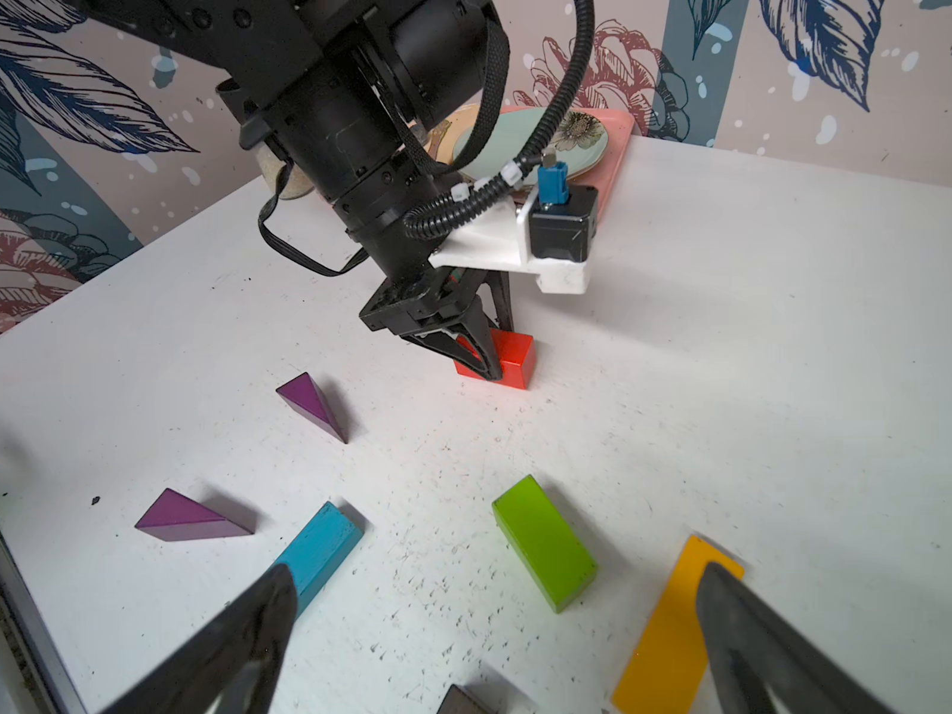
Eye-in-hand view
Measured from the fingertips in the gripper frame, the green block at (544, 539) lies 26 millimeters to the right, 98 millimeters down and 95 millimeters forward.
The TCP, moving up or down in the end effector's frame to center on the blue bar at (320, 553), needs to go 125 millimeters down.
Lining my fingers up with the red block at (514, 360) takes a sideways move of 11 millimeters to the right.
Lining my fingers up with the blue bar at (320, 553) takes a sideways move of 110 millimeters to the left.
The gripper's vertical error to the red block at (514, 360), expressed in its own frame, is 47 millimeters down.
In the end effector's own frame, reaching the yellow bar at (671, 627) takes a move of 88 millimeters to the right, 119 millimeters down and 63 millimeters forward.
